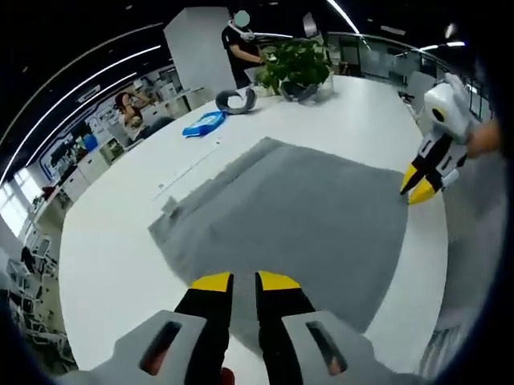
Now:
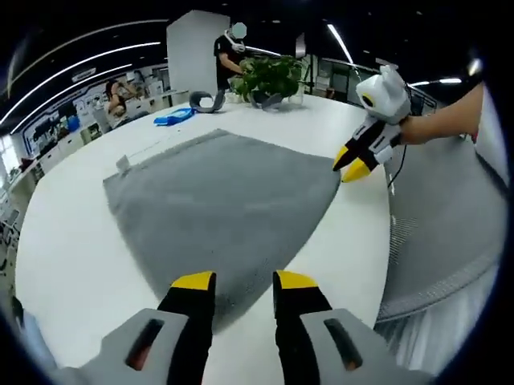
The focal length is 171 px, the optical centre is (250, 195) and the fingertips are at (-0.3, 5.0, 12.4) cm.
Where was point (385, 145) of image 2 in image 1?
[452, 168]
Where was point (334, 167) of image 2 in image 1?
[402, 190]
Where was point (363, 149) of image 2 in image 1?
[430, 169]
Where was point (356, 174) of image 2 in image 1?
[423, 196]
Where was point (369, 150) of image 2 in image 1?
[437, 171]
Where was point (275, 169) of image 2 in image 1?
[343, 189]
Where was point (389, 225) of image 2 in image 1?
[447, 246]
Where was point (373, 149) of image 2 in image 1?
[441, 171]
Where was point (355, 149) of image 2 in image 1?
[422, 169]
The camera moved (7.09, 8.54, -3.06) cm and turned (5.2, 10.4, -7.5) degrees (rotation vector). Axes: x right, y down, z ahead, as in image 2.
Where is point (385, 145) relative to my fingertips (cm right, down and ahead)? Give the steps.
Match in image 1: (452, 168)
Lens distortion: too large to triangulate
Depth by eye ≈ 18.2 cm
Right of the camera ≈ 19.7 cm
Down from the camera ≈ -7.2 cm
Offset = (right, down, depth) − fingertips = (19.7, -7.2, 18.2) − (-0.3, 5.0, 12.4) = (20.0, -12.2, 5.8) cm
Between the fingers? no
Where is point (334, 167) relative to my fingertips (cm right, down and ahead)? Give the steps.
Match in image 1: (402, 190)
Lens distortion: too large to triangulate
Depth by eye ≈ 27.4 cm
Right of the camera ≈ 15.0 cm
Down from the camera ≈ -4.9 cm
Offset = (right, down, depth) − fingertips = (15.0, -4.9, 27.4) − (-0.3, 5.0, 12.4) = (15.3, -9.9, 15.0) cm
Between the fingers? no
